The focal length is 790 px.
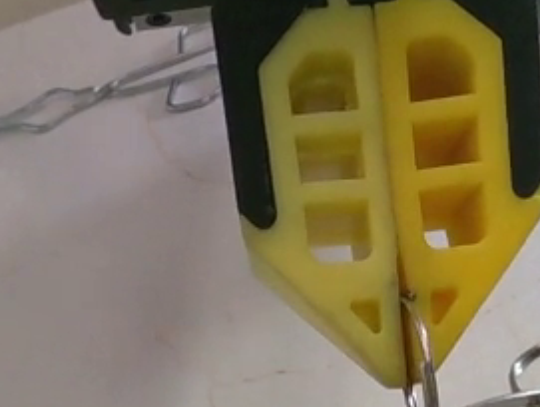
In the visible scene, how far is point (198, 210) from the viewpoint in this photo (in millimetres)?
454

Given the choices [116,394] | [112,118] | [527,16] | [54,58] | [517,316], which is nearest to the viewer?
[527,16]

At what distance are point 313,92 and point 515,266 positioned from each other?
23.9 centimetres

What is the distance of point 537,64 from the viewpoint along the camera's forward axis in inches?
4.85

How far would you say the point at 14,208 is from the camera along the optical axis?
53.2 cm

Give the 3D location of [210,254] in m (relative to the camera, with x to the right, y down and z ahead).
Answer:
(-0.033, 0.028, 0.425)

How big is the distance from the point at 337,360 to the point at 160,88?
289 mm

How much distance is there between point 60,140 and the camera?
572 mm

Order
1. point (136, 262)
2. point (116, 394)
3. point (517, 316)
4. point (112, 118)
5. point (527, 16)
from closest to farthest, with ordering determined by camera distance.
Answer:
point (527, 16)
point (517, 316)
point (116, 394)
point (136, 262)
point (112, 118)

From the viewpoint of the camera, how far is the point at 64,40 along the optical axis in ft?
2.259

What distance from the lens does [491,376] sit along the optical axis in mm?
312

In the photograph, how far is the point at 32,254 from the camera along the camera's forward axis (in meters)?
0.488

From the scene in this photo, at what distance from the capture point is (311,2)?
0.405 feet

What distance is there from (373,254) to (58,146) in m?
0.475

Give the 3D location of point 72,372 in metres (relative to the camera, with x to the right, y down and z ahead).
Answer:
(-0.103, 0.087, 0.402)

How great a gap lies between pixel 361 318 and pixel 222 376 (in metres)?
0.246

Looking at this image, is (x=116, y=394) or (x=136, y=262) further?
(x=136, y=262)

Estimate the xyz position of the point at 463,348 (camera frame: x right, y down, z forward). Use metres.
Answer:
(0.080, 0.060, 0.326)

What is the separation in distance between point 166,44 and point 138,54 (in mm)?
25

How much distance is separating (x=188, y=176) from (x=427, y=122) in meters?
0.365

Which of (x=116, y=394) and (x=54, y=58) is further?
(x=54, y=58)

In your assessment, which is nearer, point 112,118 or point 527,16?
point 527,16

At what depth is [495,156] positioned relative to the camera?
0.124m
